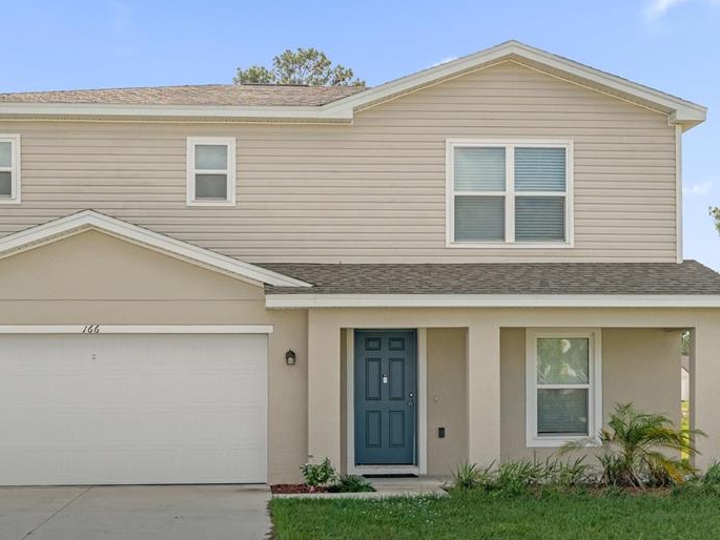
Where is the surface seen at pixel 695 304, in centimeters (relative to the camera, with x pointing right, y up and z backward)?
(456, -47, -1288)

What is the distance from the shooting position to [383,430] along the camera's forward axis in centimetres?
1379

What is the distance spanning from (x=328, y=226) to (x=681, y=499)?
6.25 m

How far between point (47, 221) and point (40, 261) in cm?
133

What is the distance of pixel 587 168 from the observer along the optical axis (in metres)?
14.6

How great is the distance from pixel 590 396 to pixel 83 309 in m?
7.55

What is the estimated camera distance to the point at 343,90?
643 inches

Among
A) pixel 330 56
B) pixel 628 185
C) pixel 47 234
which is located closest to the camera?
pixel 47 234

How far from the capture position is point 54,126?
14.0 m

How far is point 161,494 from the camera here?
39.6 ft

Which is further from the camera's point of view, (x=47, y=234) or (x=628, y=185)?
(x=628, y=185)

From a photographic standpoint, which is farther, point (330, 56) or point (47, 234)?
point (330, 56)

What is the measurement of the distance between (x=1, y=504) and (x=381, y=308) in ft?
17.9

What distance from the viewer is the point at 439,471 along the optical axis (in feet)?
45.1

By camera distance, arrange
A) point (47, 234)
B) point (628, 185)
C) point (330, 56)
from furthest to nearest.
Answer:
point (330, 56), point (628, 185), point (47, 234)

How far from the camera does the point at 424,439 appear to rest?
13.8 metres

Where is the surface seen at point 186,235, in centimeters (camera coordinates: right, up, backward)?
(-262, 52, -1398)

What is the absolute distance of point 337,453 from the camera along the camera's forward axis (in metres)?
12.5

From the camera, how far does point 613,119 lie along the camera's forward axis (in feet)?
48.3

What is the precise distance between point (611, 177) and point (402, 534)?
7.72 metres

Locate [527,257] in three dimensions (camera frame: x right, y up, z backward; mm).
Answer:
(2546, 181, -14345)

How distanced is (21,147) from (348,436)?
655cm
